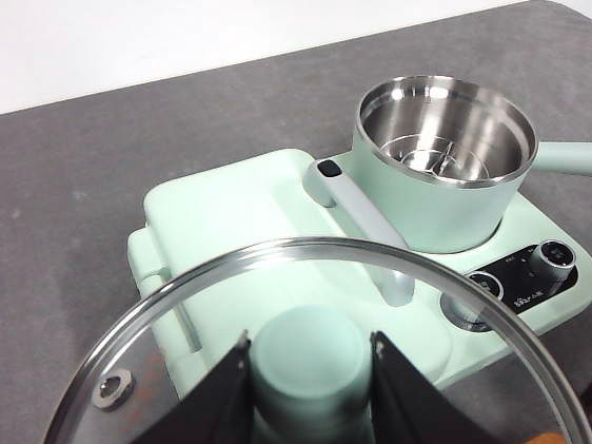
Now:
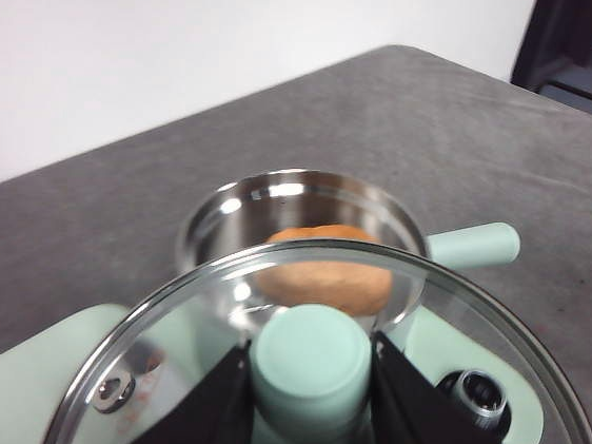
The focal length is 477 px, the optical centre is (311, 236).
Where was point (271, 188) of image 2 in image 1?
[426, 88]
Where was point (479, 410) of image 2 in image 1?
[549, 265]
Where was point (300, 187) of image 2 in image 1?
[446, 92]
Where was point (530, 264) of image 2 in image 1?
out of view
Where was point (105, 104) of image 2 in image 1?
[287, 20]
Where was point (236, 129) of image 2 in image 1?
[385, 56]
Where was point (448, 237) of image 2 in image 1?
[555, 146]
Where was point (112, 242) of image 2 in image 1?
[282, 125]
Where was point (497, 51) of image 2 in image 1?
out of view
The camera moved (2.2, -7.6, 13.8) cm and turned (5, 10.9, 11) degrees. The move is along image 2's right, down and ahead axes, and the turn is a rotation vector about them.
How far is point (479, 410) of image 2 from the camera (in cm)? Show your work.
Same point in image 1: (549, 265)
Lens distortion: small
Corrected for the turn = (549, 265) rotated by (-5, -10.9, -11) degrees = (451, 269)
Parallax in y = 269 − 410 = -141 px
Pixels from centre = 269 − 236 = 33 px
Depth = (focal length × move down − pixels from centre × move ahead) ÷ parallax = (477 × (-7.6) − 33 × 13.8) ÷ (-141) = (-3625.2 − 455.4) ÷ (-141) = -4080.6 ÷ (-141) = 28.9 cm
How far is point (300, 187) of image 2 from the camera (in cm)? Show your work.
Same point in image 1: (446, 92)
Lens distortion: small
Corrected for the turn = (446, 92) rotated by (-5, -10.9, -11) degrees = (326, 126)
Parallax in y = 126 − 187 = -61 px
Pixels from centre = 126 − 236 = -110 px
Depth = (focal length × move down − pixels from centre × move ahead) ÷ parallax = (477 × (-7.6) − (-110) × 13.8) ÷ (-61) = (-3625.2 − (-1518)) ÷ (-61) = -2107.2 ÷ (-61) = 34.5 cm
